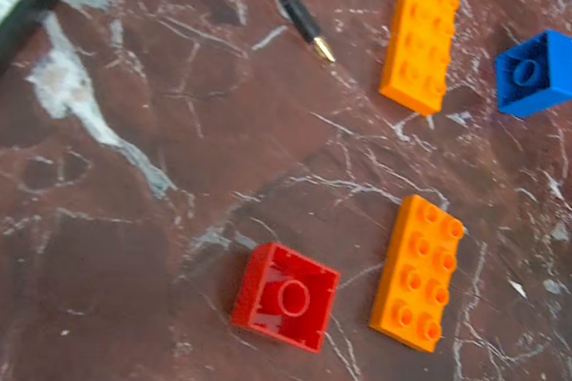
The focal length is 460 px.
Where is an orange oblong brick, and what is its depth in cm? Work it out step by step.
Position in the image: (427, 232)
Endpoints: (402, 342), (437, 207)
Size in the image = sqrt((437 - 402)^2 + (342 - 207)^2) = 139 px
Physical size ≈ 6.2 cm
Depth = focal length * physical size / size in the image = 460 * 6.2 / 139 = 20.5 cm
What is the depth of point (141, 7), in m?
0.192
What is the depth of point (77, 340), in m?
0.167
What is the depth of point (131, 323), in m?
0.175
